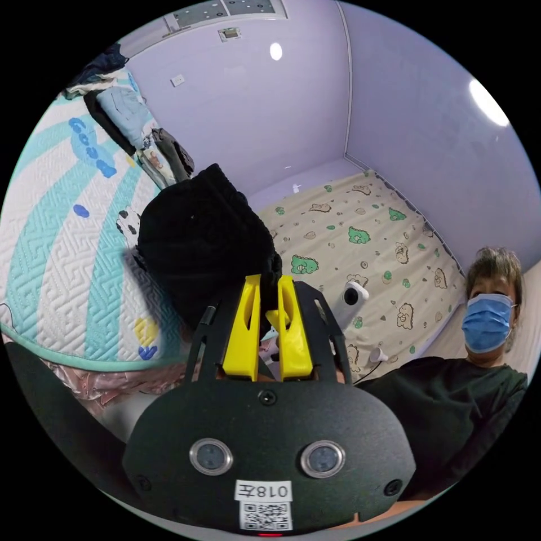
How far from the camera would you say the point at [331, 230] is? Answer: 2.07 metres
How far from the camera would you say the point at [338, 180] is? Answer: 2.37 metres
How far from the camera would you say the point at [386, 331] is? Answer: 1.55 metres
How far from the camera would you say the point at [350, 257] is? Answer: 1.91 metres
How far from the camera would you say the point at [377, 157] is? Answer: 2.06 metres
